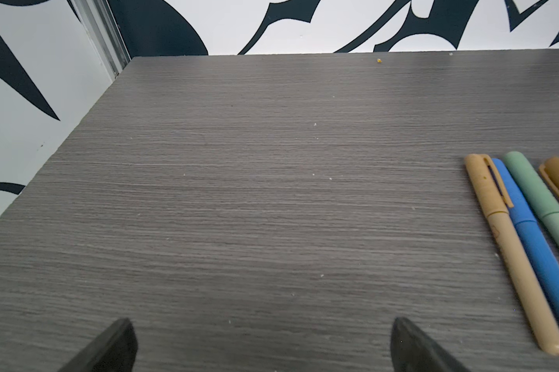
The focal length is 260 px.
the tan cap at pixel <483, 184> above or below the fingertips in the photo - above
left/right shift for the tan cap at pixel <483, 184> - right by 17.3 cm
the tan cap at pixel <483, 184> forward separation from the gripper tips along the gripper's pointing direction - 11.5 cm
